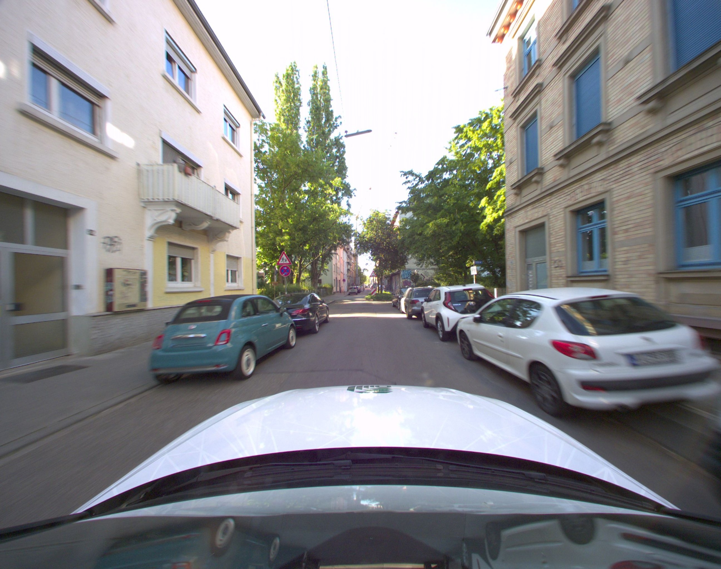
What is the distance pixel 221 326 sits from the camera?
14.4ft

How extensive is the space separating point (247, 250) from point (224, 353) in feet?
36.0

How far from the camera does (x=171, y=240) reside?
867 centimetres

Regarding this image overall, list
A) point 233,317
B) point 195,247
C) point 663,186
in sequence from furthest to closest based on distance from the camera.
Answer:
point 195,247 > point 663,186 > point 233,317

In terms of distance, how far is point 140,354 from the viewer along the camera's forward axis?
633 centimetres

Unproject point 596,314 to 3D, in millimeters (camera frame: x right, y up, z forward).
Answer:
(2744, -364, 3202)

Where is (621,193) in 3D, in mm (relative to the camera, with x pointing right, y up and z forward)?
(5700, 1972, 6000)

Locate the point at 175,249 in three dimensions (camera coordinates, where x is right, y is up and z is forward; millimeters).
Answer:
(-6413, 1126, 9090)

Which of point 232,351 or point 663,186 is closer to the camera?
point 232,351

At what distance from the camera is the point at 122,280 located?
6.58 meters

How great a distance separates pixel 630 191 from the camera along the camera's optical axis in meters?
5.78

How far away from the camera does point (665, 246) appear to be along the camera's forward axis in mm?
5197

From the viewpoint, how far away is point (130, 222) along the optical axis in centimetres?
713

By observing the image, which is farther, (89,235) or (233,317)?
(89,235)

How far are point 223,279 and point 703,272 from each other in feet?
45.4

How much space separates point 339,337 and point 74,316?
20.1 feet

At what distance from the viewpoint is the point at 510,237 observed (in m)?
10.7

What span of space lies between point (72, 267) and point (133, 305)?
138cm

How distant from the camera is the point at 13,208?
503 centimetres

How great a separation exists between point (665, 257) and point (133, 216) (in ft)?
40.3

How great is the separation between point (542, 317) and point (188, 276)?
1104 centimetres

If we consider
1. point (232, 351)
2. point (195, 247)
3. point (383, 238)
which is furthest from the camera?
point (383, 238)

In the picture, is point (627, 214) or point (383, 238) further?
point (383, 238)
